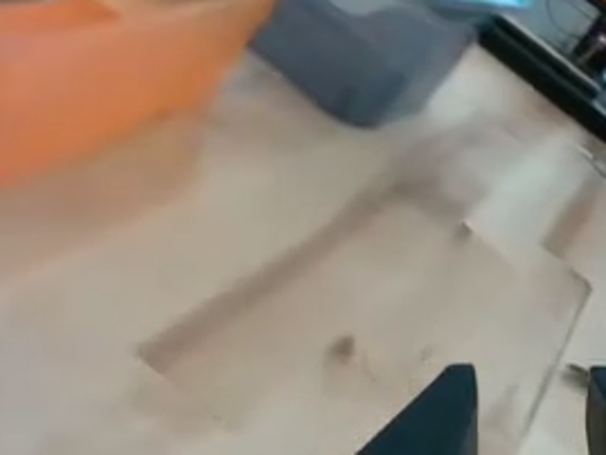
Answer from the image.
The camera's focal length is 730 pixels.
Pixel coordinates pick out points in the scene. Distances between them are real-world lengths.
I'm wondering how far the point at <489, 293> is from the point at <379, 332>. roughly 3.6 inches
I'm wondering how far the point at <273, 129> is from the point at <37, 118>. roughly 6.2 inches
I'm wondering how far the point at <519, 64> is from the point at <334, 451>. roughly 21.8 inches
